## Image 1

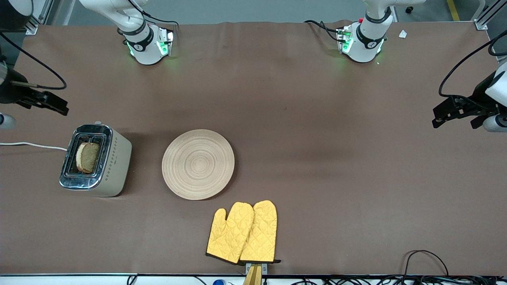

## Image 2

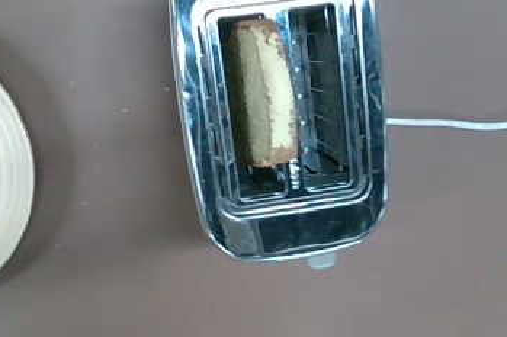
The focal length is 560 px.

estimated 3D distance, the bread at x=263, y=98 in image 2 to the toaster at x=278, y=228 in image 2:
106 millimetres.
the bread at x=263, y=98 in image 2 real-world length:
107 millimetres.
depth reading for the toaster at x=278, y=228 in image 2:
439 millimetres.
